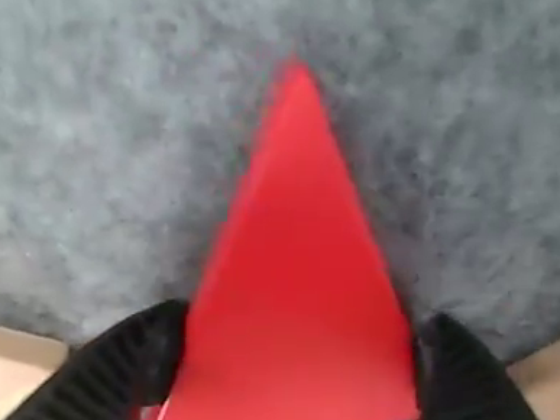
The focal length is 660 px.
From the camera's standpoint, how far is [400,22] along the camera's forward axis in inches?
3.98

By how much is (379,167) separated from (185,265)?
38 mm

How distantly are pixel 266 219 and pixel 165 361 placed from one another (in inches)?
1.11

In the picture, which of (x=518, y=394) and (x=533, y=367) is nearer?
(x=518, y=394)

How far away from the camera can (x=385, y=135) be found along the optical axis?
0.108 meters

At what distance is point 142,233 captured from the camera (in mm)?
113

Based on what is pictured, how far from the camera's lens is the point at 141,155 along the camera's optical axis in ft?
0.353

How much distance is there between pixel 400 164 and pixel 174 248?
0.135ft

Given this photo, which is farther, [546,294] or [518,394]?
[546,294]

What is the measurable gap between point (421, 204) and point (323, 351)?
3.0cm

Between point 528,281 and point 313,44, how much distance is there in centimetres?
5.7

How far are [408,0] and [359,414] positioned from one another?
0.072m

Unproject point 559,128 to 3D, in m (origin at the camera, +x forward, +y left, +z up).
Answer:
(0.109, -0.045, 0.013)

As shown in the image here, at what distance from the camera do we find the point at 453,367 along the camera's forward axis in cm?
10.5

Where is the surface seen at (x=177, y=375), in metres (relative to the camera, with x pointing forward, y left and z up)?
(0.112, 0.018, -0.028)

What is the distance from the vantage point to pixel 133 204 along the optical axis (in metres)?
0.111

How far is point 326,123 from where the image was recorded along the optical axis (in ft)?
0.325

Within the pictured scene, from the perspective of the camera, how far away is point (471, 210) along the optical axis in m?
0.114

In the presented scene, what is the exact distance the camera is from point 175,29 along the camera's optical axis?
0.100 m

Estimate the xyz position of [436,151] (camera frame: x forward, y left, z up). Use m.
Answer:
(0.109, -0.025, 0.010)
